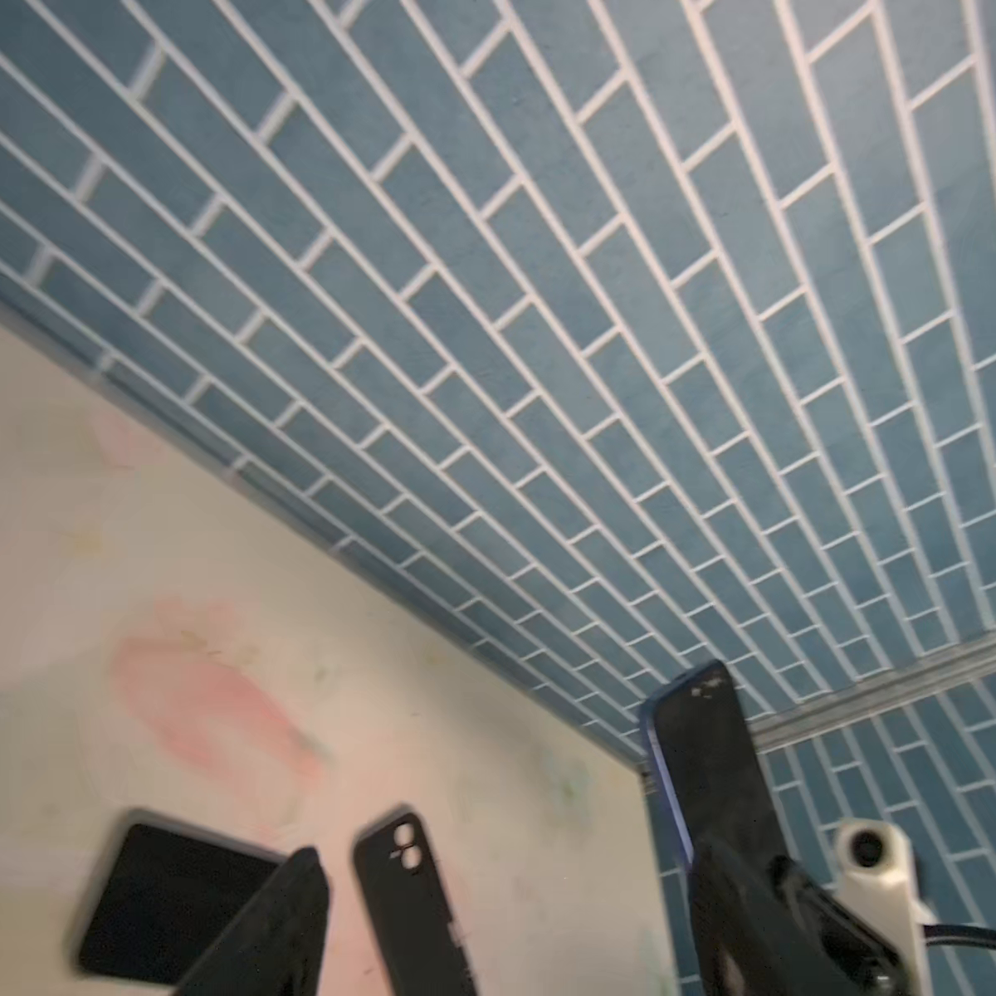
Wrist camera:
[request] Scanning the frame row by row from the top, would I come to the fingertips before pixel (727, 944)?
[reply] yes
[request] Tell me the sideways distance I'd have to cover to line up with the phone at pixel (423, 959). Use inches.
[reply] 2.3in to the left
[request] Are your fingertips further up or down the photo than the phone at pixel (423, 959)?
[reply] up
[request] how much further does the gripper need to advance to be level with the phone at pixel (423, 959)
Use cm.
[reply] 18.3cm
